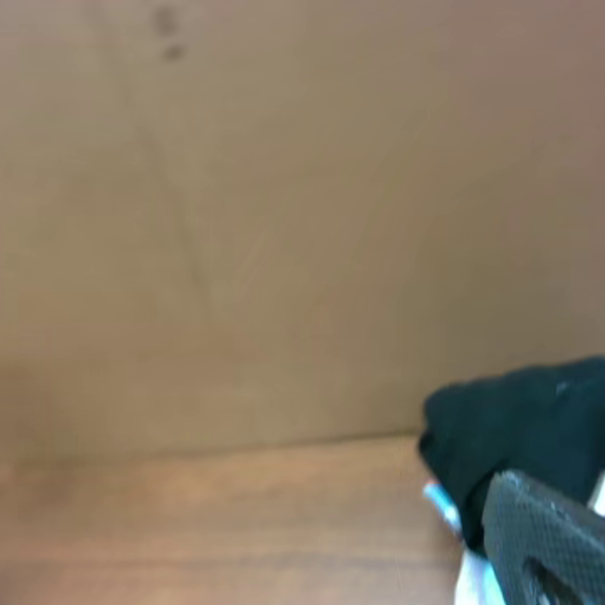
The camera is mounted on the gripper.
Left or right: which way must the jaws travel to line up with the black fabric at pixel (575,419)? right
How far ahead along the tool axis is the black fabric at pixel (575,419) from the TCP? 0.250 metres
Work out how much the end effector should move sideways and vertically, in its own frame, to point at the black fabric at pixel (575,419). 0.249 metres to the right, 0.169 metres down
